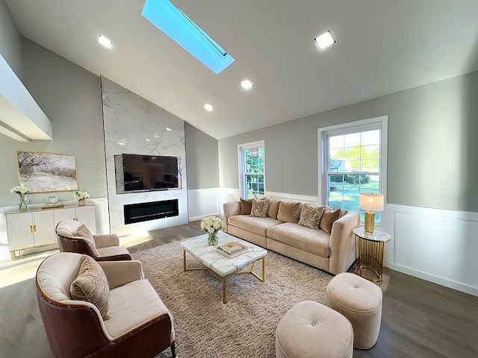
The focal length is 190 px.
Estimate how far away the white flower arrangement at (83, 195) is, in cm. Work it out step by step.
Endpoints: (75, 195), (90, 195)
Physical size: about 30.1 cm
Size in pixels = 90 - 75 = 15 px
Depth = focal length * physical size / size in pixels = 190 * 30.1 / 15 = 381.3 cm
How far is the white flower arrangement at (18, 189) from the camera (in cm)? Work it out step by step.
Endpoints: (12, 188), (28, 192)
Physical size: about 29.0 cm
Size in pixels = sqrt((28 - 12)^2 + (192 - 188)^2) = 16 px
Depth = focal length * physical size / size in pixels = 190 * 29.0 / 16 = 344.4 cm
